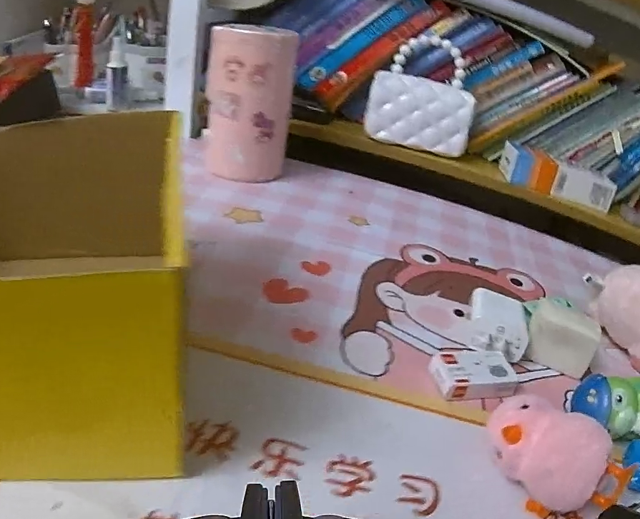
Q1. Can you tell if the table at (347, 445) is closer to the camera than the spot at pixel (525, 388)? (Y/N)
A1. Y

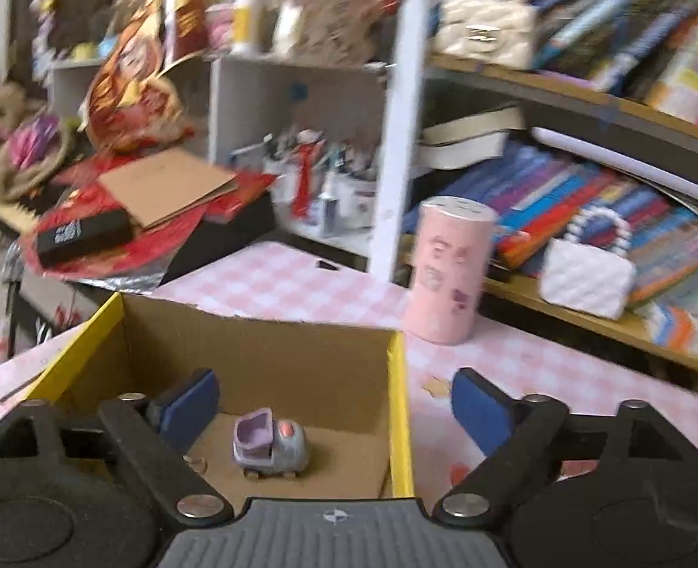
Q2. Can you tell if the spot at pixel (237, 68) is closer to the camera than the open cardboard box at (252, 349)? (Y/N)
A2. N

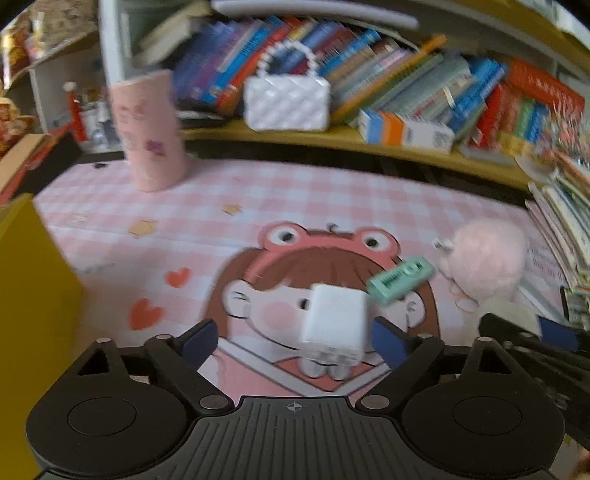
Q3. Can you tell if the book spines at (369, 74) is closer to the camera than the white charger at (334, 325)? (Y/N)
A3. N

